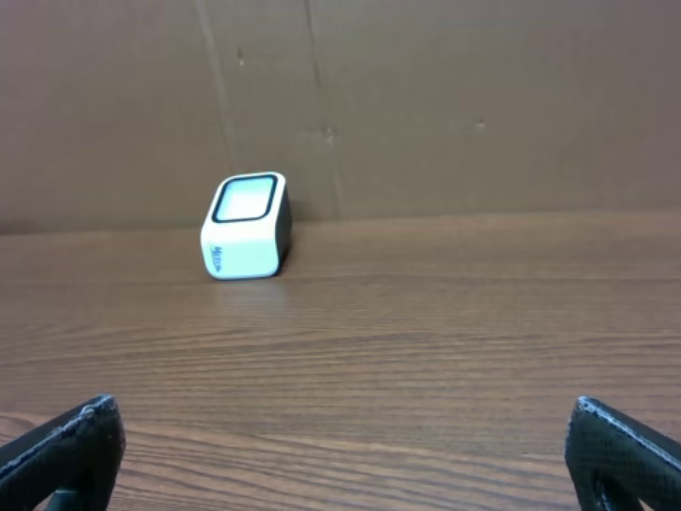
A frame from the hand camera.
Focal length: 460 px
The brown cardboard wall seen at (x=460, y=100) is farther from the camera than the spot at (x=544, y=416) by 25.1cm.
